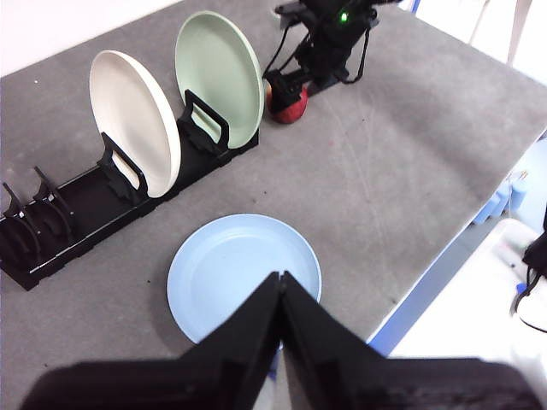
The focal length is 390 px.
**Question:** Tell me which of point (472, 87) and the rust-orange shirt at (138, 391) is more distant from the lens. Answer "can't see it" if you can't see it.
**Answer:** can't see it

**Question:** Can the camera see the blue plate right now? Write 1 for yes and 0 for no.
**Answer:** 1

